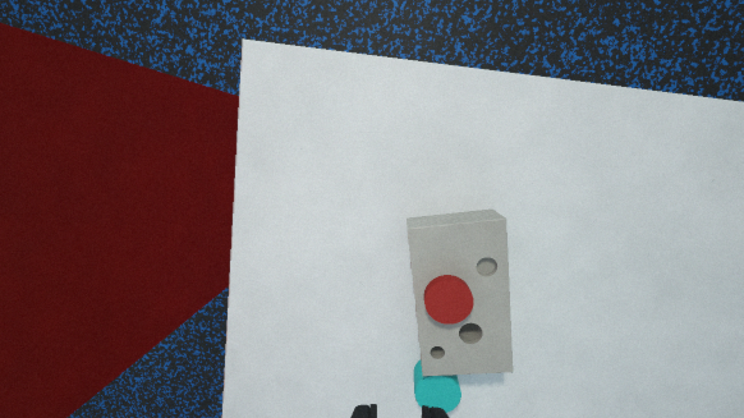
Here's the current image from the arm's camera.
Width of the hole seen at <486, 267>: 1.4 cm
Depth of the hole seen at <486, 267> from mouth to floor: 0.5 cm
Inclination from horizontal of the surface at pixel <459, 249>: 0°
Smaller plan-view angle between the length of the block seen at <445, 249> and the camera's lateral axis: 83°
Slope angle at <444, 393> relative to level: 0°
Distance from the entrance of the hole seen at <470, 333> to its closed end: 1.8 cm
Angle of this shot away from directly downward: 11°
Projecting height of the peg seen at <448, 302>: 0.9 cm
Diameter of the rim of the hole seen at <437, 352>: 1.0 cm
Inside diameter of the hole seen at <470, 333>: 1.6 cm
